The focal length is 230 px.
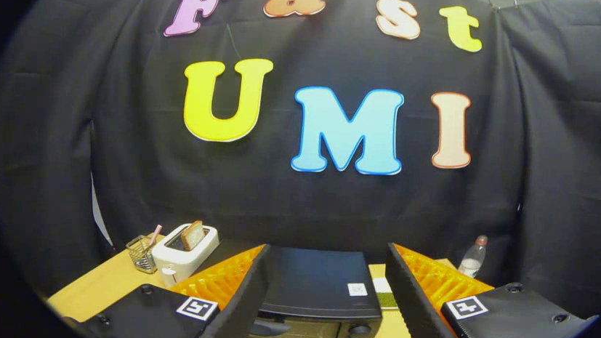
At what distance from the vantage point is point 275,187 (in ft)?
2.361

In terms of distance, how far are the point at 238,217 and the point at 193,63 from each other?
631mm

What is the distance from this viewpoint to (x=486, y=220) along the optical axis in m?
0.648

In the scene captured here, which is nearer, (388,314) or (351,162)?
(388,314)

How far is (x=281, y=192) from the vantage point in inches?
28.36

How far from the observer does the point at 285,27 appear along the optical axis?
0.665m

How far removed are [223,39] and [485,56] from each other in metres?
1.030

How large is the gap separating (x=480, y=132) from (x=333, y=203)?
0.609m

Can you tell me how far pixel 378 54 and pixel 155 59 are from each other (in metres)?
0.860

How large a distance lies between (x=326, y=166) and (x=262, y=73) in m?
0.396

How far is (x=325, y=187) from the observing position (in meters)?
0.710

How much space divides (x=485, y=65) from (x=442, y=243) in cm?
82.7

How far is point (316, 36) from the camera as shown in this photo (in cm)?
66.4

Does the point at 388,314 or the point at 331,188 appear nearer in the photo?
the point at 388,314

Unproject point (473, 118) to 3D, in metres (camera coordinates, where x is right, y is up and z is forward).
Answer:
(0.613, 0.198, 0.651)

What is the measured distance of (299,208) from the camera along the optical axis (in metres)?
0.722

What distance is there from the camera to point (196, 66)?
2.272 feet

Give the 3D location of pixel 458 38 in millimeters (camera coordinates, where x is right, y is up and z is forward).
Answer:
(597, 580, 607)

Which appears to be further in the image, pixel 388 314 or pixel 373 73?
pixel 373 73

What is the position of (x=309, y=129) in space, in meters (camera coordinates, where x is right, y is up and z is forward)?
(0.027, 0.137, 0.694)

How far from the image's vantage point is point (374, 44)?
2.144 ft
